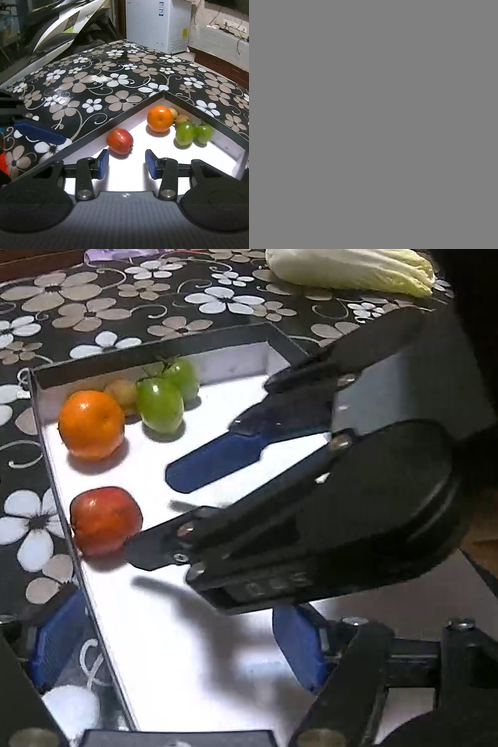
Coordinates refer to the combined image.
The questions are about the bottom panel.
* **width across the red fruit @ <108, 519>:** 3.4 centimeters.
* **more distant of the black-rimmed white tray @ <181, 635> / the napa cabbage @ <347, 252>:** The napa cabbage.
* **viewer distance to the red fruit @ <108, 519>:** 22.2 centimeters.
